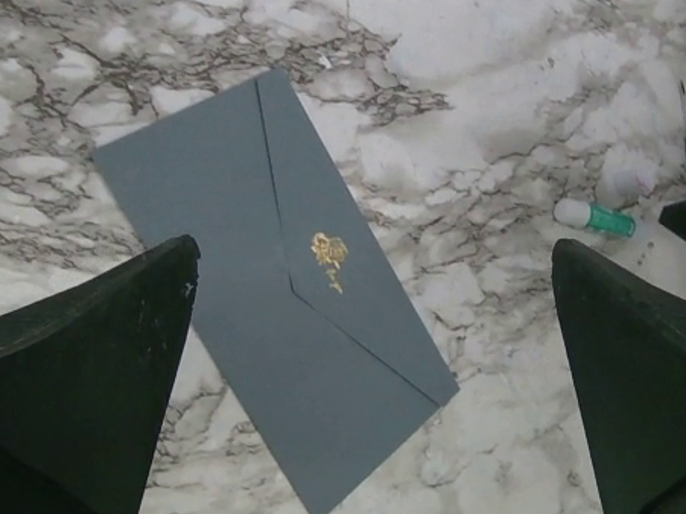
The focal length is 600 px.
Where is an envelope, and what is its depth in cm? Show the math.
Pixel: (309, 326)
Opposite edges: (185, 109), (384, 458)
Span in the image = sqrt((384 - 185)^2 + (458 - 109)^2) = 402 px
Actual span ≈ 22.0 cm
Depth = focal length * actual span / span in the image = 600 * 22.0 / 402 = 32.8 cm
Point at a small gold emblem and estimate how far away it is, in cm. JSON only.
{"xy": [329, 250], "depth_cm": 33.6}
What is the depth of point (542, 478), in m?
0.39
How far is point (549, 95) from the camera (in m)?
0.45
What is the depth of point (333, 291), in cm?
33.4
